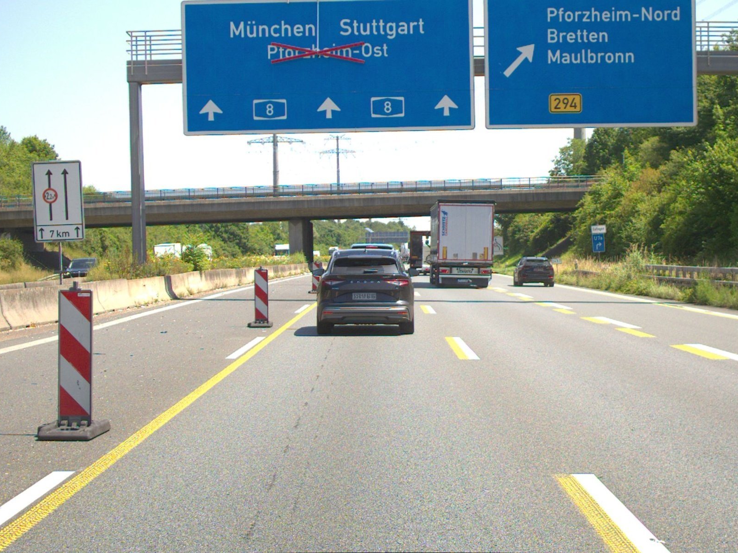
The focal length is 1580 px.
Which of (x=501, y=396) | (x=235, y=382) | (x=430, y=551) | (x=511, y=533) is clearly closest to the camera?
(x=430, y=551)

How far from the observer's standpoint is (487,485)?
34.1ft

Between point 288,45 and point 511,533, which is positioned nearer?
point 511,533

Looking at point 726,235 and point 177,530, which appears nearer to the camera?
point 177,530

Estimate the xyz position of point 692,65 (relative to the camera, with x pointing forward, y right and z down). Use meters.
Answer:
(50.25, 10.32, -6.68)

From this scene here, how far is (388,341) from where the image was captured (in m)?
27.3

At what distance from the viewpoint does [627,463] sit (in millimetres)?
11527

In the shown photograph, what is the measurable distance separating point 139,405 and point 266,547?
25.7ft

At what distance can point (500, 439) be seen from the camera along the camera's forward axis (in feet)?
42.6

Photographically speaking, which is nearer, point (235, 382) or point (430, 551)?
point (430, 551)

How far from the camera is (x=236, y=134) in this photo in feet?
166

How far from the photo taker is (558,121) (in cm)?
5036

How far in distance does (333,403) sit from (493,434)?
3013 millimetres

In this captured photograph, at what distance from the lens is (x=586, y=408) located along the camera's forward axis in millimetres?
15757

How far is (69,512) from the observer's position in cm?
925

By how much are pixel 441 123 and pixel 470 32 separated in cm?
301

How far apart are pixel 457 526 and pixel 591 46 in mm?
42779

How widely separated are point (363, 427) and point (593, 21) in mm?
38213

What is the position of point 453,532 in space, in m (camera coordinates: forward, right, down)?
(8.69, 0.46, 1.40)

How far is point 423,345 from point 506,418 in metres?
11.9

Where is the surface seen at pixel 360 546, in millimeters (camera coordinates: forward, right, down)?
(8184, -46, 1389)

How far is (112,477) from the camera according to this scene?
10802mm

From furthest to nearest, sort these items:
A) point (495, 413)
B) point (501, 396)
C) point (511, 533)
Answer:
point (501, 396) → point (495, 413) → point (511, 533)
